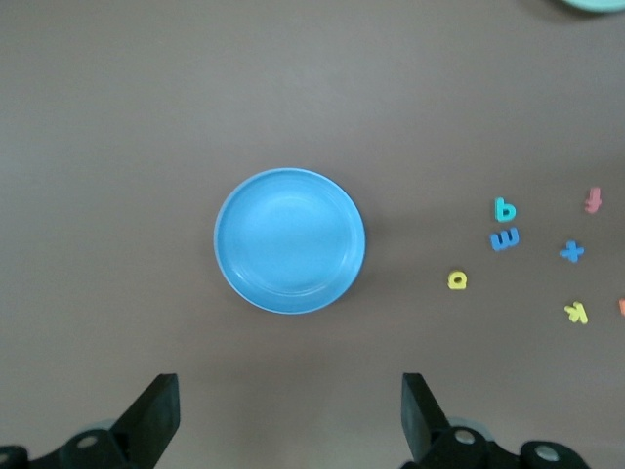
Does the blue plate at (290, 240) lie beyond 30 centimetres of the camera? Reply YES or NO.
YES.

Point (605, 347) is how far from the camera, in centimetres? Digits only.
55.9

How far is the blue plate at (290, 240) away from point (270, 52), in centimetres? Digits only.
24.1

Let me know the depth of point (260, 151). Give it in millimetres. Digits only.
496

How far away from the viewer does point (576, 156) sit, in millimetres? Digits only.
497

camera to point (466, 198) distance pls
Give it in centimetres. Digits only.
50.9

